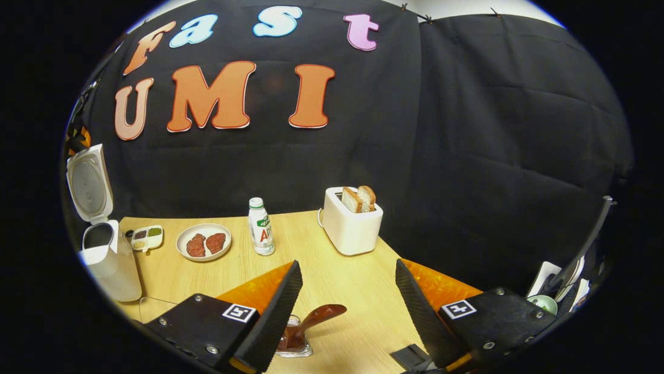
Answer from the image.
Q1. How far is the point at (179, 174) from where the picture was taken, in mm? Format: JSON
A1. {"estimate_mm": 621}

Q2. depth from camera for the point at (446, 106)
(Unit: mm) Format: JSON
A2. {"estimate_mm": 703}

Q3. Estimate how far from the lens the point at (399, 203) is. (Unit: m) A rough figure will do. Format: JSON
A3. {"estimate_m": 0.99}

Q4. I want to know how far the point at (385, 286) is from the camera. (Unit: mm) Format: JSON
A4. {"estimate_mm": 391}

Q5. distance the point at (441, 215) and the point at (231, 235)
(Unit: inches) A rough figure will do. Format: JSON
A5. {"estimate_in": 34}

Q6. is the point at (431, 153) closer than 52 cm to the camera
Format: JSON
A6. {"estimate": false}

